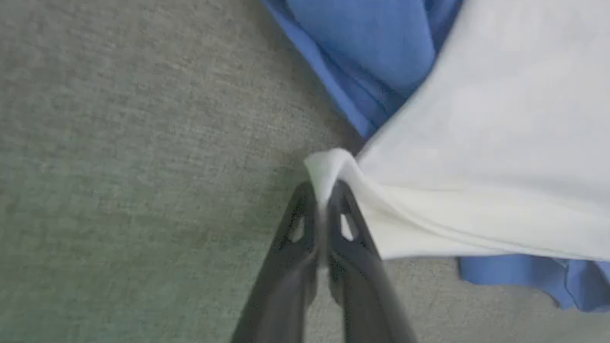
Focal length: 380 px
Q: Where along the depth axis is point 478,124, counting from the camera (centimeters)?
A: 15.1 cm
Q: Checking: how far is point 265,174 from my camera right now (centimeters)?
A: 11.3 cm
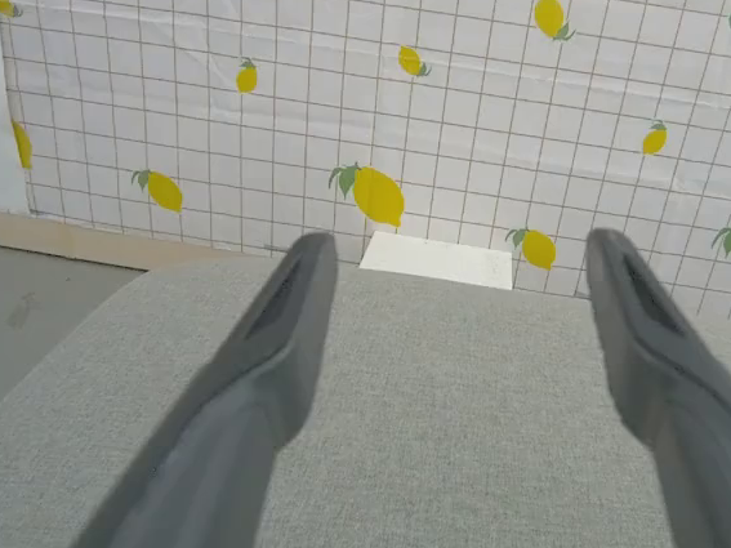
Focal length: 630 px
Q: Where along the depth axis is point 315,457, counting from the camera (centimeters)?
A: 32.2 cm
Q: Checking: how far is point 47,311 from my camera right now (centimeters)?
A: 107.3 cm
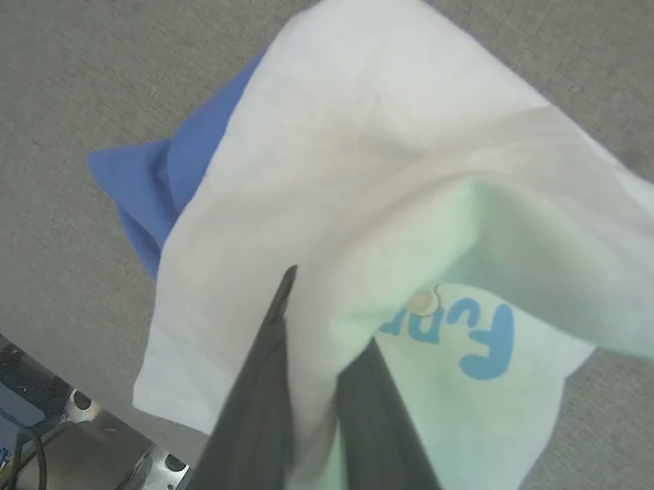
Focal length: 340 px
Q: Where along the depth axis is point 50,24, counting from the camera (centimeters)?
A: 13.4 cm
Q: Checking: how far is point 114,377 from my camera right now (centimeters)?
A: 15.9 cm
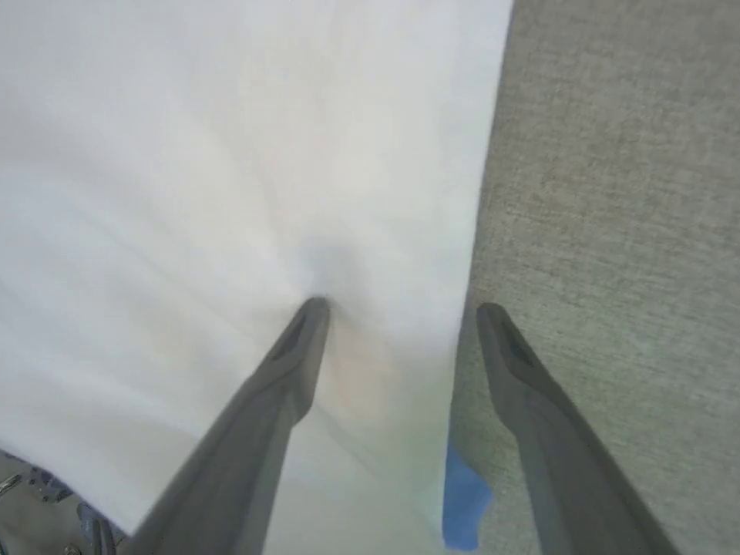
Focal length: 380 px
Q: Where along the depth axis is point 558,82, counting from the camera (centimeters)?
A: 8.6 cm
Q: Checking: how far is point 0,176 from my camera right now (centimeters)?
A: 13.5 cm
